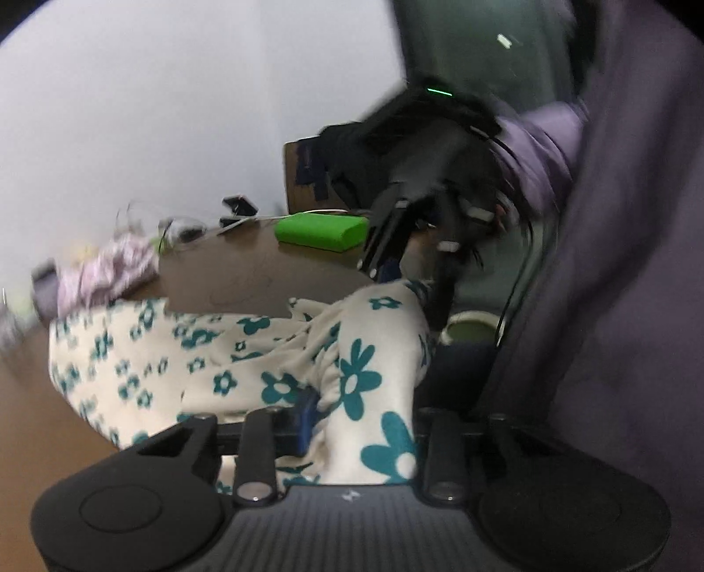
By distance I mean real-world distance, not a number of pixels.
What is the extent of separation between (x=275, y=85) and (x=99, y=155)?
2.833ft

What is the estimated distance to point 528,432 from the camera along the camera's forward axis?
0.262ft

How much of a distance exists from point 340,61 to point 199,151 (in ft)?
2.241

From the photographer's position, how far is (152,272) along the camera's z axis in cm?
47.0

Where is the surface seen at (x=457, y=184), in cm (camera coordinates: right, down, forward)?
(6.8, -8.5, 19.1)

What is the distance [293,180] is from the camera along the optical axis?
1.057 m

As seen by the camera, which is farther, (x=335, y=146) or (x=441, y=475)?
(x=335, y=146)

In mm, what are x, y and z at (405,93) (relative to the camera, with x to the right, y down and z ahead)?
(40, -171, 206)

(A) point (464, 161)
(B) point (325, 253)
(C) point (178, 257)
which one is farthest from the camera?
(C) point (178, 257)

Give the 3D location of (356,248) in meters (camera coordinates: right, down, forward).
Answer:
(0.005, -0.091, 0.435)

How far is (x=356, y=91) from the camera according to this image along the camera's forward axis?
1.091 m

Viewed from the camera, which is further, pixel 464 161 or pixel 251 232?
pixel 251 232

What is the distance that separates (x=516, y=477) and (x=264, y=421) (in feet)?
0.238

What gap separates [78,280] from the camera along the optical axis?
1.194 ft

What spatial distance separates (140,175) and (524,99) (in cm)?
148.5

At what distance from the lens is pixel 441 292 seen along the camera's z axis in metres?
0.201

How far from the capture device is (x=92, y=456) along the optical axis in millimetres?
158

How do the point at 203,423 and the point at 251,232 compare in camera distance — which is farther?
the point at 251,232

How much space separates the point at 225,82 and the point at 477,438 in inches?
53.19

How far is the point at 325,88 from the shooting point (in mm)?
1104

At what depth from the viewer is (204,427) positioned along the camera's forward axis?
0.086m

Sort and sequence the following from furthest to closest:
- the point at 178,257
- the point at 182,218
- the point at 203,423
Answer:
the point at 182,218 → the point at 178,257 → the point at 203,423

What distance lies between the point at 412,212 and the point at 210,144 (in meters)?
1.025
